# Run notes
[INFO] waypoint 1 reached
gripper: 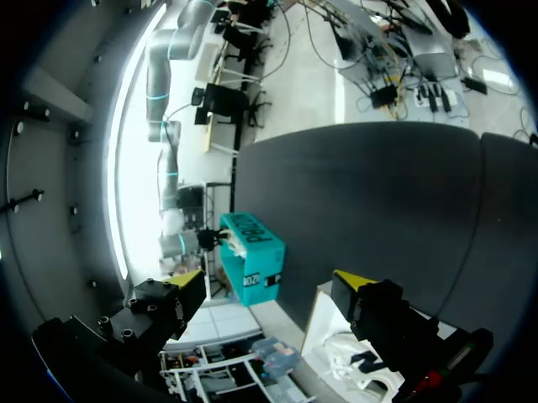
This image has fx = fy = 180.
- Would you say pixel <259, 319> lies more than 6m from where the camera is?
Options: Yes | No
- No
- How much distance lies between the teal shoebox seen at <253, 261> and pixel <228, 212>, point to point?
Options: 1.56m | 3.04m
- 3.04m
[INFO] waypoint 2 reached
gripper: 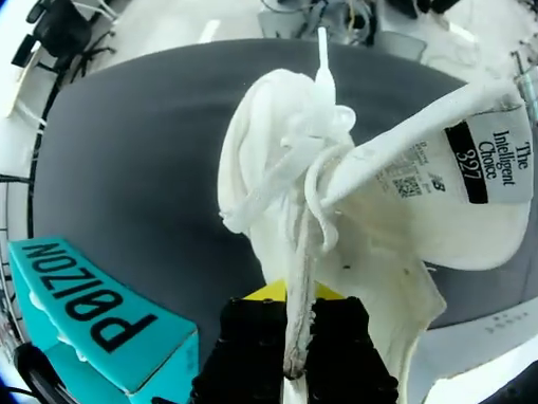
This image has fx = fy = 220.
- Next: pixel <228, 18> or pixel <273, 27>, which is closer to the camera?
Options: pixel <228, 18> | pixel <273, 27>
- pixel <273, 27>
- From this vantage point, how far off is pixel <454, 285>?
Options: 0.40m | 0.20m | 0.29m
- 0.20m
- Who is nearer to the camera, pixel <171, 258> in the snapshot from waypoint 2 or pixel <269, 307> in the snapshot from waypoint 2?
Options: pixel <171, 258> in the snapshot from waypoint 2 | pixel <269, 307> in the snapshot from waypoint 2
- pixel <269, 307> in the snapshot from waypoint 2
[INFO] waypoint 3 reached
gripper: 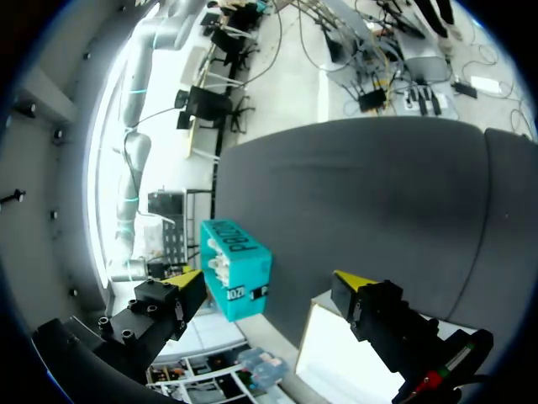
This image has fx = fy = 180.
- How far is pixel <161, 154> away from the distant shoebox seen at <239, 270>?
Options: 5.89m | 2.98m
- 2.98m
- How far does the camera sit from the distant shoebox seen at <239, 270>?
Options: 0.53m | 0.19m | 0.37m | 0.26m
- 0.53m
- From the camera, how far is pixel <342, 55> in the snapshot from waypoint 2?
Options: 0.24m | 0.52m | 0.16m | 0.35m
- 0.24m
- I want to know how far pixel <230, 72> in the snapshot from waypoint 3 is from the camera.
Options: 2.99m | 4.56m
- 2.99m
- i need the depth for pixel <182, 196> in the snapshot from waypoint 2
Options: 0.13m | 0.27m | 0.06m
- 0.27m
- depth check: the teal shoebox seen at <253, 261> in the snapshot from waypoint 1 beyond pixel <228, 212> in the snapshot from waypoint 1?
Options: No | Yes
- No
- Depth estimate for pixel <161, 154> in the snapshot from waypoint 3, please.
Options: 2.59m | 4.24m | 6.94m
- 2.59m
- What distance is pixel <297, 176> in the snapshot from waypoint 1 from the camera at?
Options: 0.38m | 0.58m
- 0.58m
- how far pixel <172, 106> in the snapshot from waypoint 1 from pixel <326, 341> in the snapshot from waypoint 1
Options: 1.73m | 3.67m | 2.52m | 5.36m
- 3.67m
